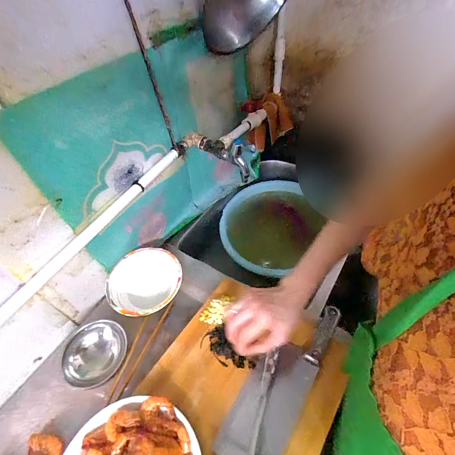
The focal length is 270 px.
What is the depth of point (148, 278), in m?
0.552
